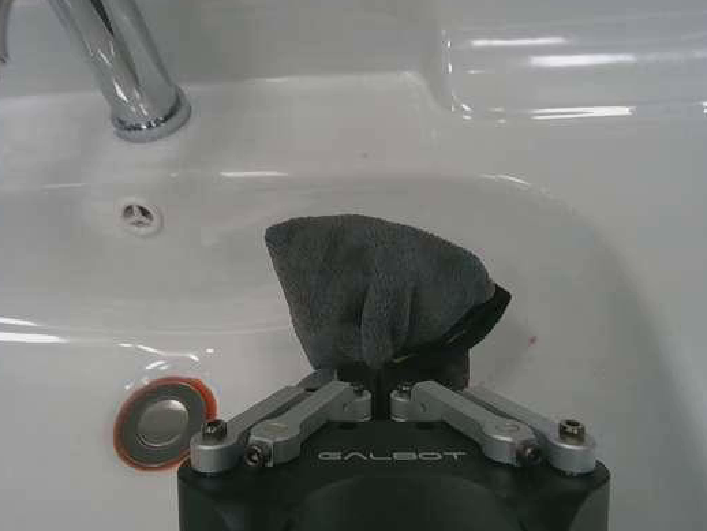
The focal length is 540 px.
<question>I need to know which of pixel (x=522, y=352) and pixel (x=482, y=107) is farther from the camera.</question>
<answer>Pixel (x=482, y=107)</answer>
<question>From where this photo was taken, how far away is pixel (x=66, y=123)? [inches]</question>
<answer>~14.0 inches</answer>
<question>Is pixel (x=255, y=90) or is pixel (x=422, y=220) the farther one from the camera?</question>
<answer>Pixel (x=255, y=90)</answer>
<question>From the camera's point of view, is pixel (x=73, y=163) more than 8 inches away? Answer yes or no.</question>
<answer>Yes</answer>
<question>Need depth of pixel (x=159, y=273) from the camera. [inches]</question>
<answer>~14.3 inches</answer>
